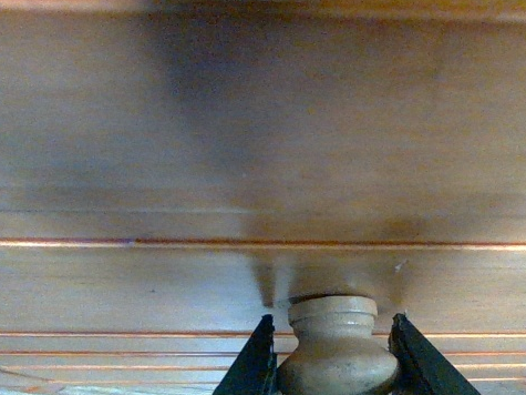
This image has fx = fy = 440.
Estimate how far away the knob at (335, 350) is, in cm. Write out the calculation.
Actual span: about 1.8 cm
Edge pixels: (283, 361), (378, 342)
Span in the image = sqrt((378 - 283)^2 + (361 - 342)^2) = 97 px
Distance from the camera = focal length * actual span / span in the image = 440 * 1.8 / 97 = 8.2 cm
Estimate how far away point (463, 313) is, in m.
0.10
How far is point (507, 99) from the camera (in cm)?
4.5
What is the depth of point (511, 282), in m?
0.08
